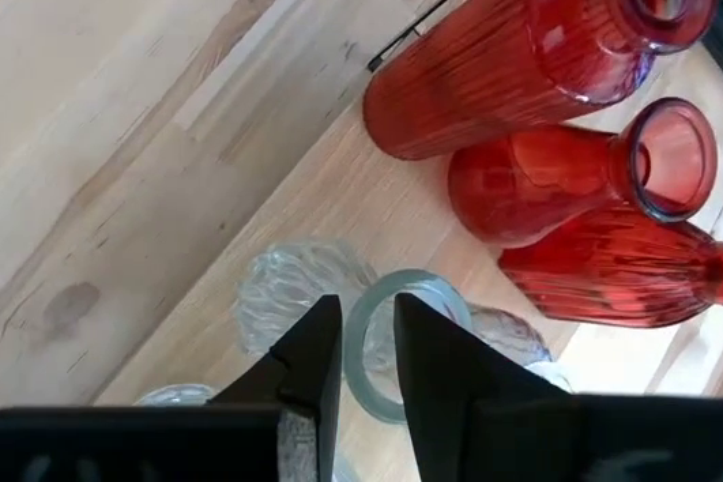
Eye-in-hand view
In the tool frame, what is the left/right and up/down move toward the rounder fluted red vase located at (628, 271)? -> 4.9 in right, 1.1 in down
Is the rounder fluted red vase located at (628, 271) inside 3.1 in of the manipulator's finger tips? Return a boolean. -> False
